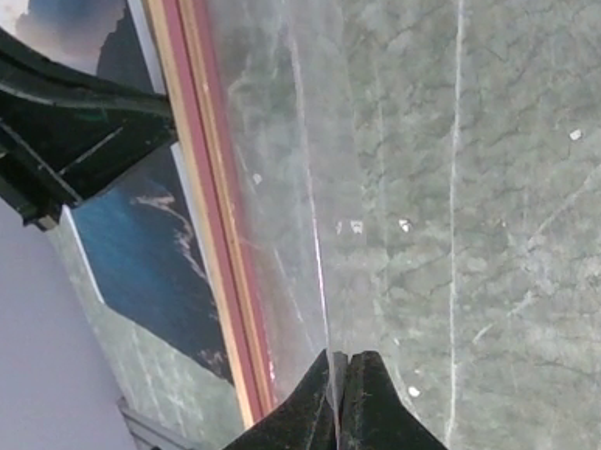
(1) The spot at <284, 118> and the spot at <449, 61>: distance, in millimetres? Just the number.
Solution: 114
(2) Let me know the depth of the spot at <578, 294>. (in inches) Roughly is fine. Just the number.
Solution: 9
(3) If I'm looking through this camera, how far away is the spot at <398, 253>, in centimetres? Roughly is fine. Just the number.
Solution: 30
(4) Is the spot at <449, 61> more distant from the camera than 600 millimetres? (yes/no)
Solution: No.
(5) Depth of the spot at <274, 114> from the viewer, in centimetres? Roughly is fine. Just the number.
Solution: 34
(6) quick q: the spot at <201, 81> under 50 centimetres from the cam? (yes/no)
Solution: Yes.
